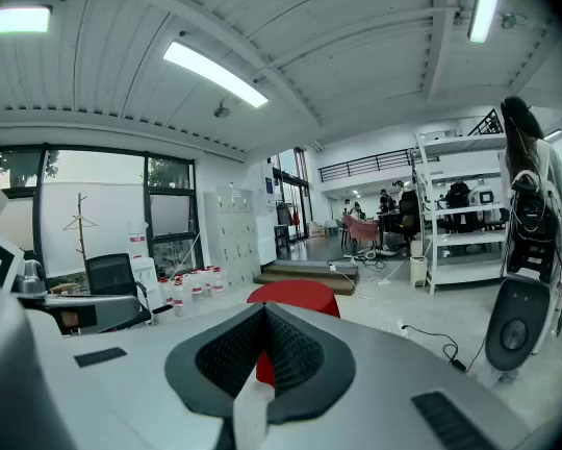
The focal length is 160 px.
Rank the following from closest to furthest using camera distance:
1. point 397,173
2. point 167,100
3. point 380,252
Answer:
point 167,100, point 380,252, point 397,173

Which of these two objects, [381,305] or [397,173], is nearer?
[381,305]

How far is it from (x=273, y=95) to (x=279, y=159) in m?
3.824

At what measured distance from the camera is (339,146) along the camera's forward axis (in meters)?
6.931

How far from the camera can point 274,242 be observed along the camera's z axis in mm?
3471

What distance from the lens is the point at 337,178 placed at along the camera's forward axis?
23.127 ft

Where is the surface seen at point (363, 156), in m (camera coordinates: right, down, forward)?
(3.767, -3.076, 6.470)

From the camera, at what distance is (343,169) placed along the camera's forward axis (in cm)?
692.3

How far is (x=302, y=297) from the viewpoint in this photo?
0.834m

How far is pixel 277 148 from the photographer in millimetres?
3157

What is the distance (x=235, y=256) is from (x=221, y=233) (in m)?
0.484

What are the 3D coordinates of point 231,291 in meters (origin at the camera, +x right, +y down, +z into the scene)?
(-0.812, 1.103, 2.408)

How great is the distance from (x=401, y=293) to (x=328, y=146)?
7282mm

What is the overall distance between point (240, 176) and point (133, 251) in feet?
8.812

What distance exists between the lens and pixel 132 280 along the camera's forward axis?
45.47 inches

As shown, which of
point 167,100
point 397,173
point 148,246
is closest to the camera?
point 167,100

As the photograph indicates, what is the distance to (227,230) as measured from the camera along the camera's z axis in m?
2.508

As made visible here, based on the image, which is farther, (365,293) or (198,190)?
(198,190)

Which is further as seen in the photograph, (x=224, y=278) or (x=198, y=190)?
(x=198, y=190)

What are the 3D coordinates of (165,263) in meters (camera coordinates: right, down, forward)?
(-1.913, 0.633, 2.192)

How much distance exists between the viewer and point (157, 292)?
1.565 meters

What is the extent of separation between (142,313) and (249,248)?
204.4 cm

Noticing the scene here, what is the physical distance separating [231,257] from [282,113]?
2.554m
